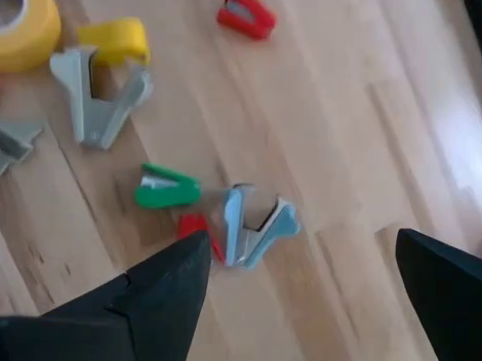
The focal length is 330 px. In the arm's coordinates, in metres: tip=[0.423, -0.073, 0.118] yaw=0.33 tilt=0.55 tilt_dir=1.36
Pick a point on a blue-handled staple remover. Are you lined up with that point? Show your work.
Blue-handled staple remover: pixel (250, 226)
Where the gripper would land: (243, 229)
Error right in the picture ~ 0.007 m
Error up in the picture ~ 0.002 m
Picture right, in the arm's axes = (cos(yaw), sin(yaw)) = (cos(0.33), sin(0.33)) = (0.946, 0.324)
Picture up, in the arm's axes = (-sin(yaw), cos(yaw)) = (-0.324, 0.946)
Move = error right * picture right + error up * picture up = 0.007 * (0.946, 0.324) + 0.002 * (-0.324, 0.946) = (0.006, 0.004) m
Goal = tip + move = (0.423, -0.073) + (0.006, 0.004) = (0.429, -0.069) m
Distance to move = sqrt(0.006**2 + 0.004**2) = 0.007 m
Lined up (within 0.02 m)? 0.007 < 0.02, so yes
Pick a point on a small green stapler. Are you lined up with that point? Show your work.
Small green stapler: pixel (170, 189)
Where the gripper would land: (243, 229)
Error right in the picture ~ -0.047 m
Error up in the picture ~ 0.024 m
Picture right, in the arm's axes = (cos(yaw), sin(yaw)) = (cos(0.33), sin(0.33)) = (0.946, 0.324)
Picture up, in the arm's axes = (-sin(yaw), cos(yaw)) = (-0.324, 0.946)
Move = error right * picture right + error up * picture up = -0.047 * (0.946, 0.324) + 0.024 * (-0.324, 0.946) = (-0.052, 0.007) m
Goal = tip + move = (0.423, -0.073) + (-0.052, 0.007) = (0.371, -0.066) m
Distance to move = sqrt((-0.052)**2 + 0.007**2) = 0.052 m
Lined up (within 0.02 m)? 0.052 >= 0.02, so no
